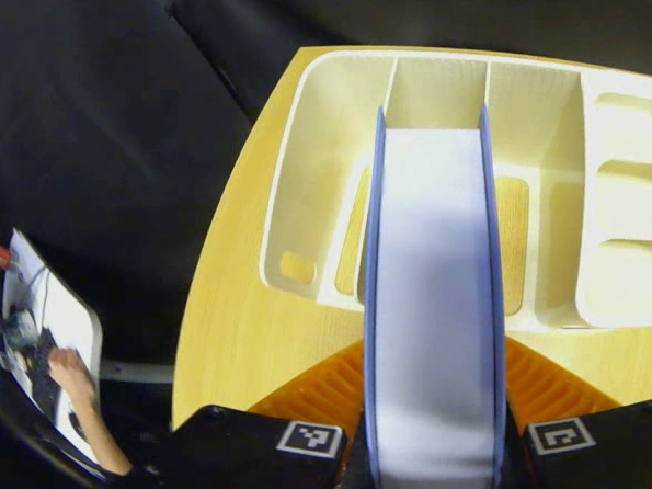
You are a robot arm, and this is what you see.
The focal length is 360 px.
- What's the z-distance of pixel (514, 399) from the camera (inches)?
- 3.4 inches.
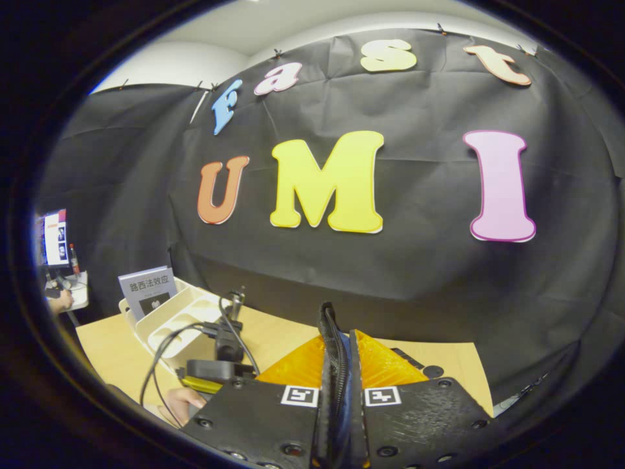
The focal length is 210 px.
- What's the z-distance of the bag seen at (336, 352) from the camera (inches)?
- 4.1 inches.
